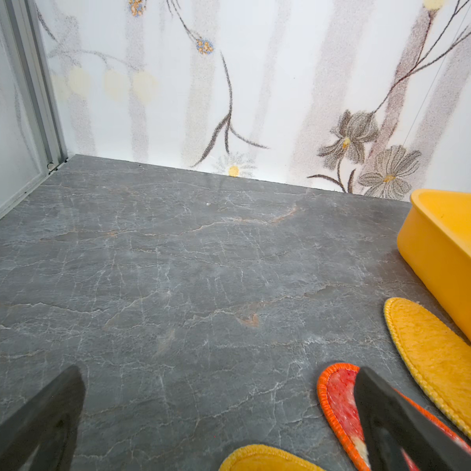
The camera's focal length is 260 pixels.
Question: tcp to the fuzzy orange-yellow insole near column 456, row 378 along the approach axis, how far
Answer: approx. 74 millimeters

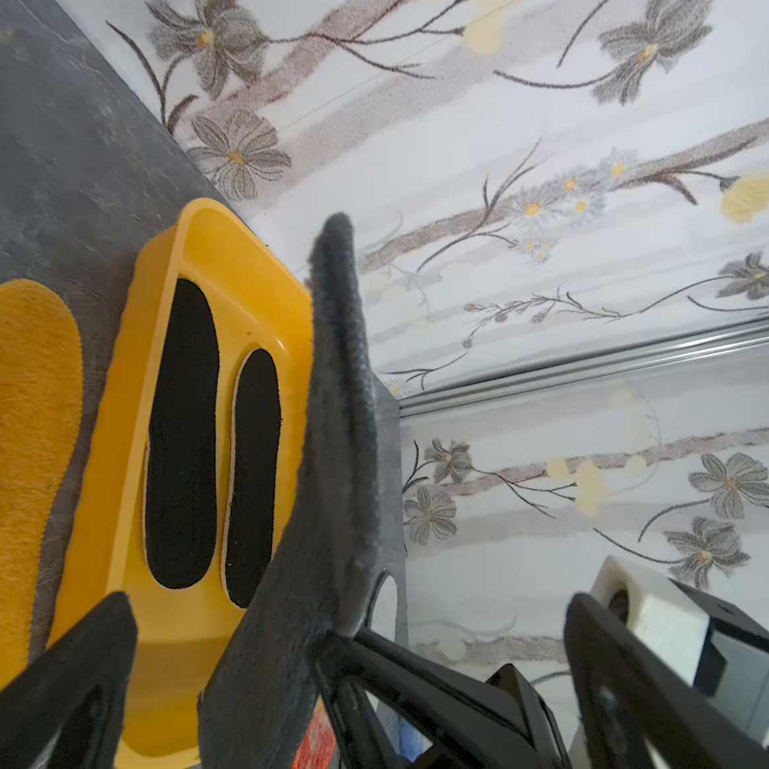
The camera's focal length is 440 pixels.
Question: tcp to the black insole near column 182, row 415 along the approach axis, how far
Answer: approx. 232 millimeters

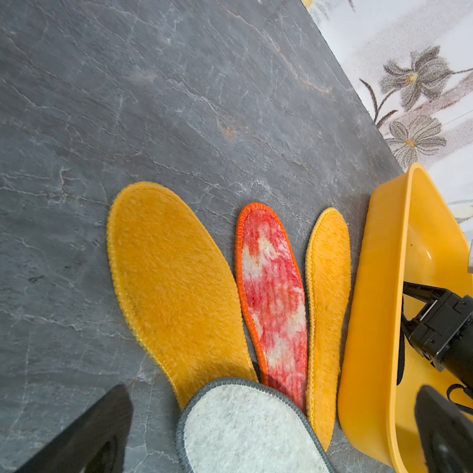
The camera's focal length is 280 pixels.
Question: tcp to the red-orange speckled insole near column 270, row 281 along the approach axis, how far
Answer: approx. 144 millimeters

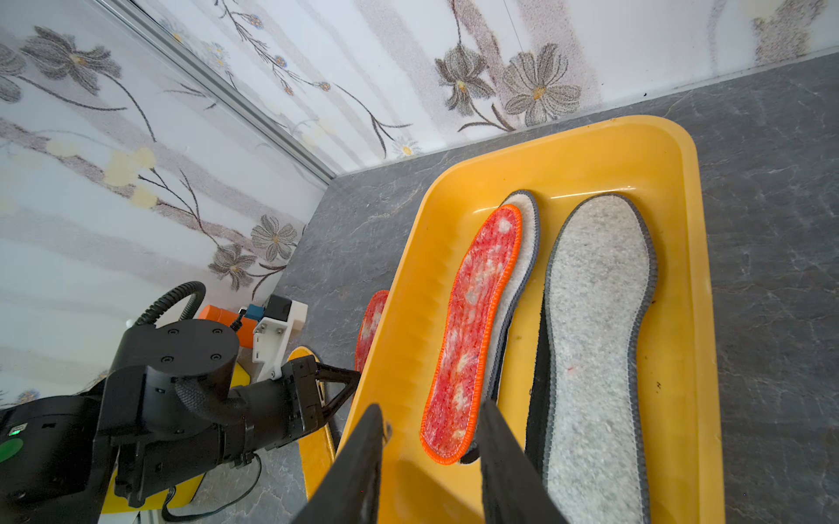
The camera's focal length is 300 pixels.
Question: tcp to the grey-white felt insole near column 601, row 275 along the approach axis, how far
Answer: approx. 151 millimeters

